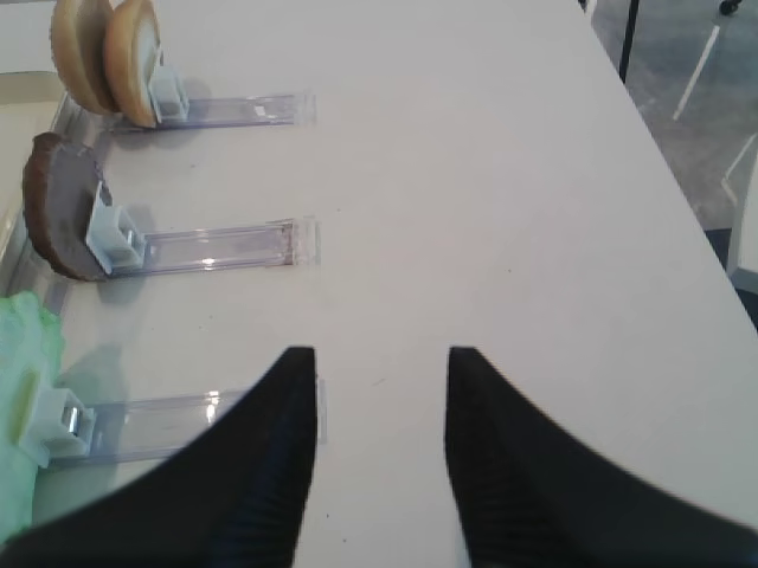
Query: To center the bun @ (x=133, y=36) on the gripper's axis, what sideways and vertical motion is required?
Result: 173 mm left; 68 mm up
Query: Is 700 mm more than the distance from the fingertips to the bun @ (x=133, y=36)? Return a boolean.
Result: True
